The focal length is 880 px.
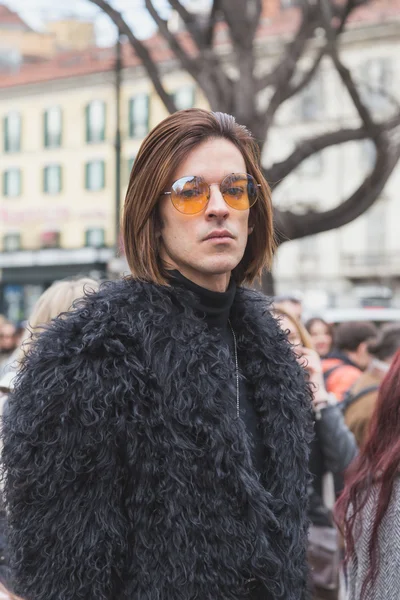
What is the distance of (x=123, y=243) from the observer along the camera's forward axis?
6.64 feet

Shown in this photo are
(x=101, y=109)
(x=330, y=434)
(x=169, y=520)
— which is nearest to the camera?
(x=169, y=520)

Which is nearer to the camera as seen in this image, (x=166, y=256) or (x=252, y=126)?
(x=166, y=256)

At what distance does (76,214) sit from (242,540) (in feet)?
135

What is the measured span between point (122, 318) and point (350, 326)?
5450 millimetres

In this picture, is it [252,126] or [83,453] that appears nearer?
[83,453]

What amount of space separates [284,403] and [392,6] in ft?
80.0

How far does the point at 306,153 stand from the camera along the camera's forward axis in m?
6.96

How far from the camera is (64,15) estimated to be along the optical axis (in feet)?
23.9

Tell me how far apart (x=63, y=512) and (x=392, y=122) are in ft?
19.8

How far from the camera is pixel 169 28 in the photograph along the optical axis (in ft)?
23.2

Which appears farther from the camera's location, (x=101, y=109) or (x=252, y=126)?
(x=101, y=109)

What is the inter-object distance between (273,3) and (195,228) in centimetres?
3592

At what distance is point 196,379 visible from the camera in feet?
6.18

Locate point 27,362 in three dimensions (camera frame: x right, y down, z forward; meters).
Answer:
(-0.37, 0.13, 1.90)

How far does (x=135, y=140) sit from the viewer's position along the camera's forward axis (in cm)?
4200

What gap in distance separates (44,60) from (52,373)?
50533 millimetres

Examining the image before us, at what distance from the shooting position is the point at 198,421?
1.84 meters

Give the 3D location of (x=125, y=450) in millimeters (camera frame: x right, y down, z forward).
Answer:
(-152, 308, 1804)

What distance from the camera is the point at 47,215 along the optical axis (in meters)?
42.8

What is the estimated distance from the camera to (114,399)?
1.80 meters

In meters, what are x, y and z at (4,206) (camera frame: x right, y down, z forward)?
(-9.83, -4.70, 44.34)

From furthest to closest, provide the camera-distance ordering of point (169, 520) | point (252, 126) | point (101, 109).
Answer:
1. point (101, 109)
2. point (252, 126)
3. point (169, 520)
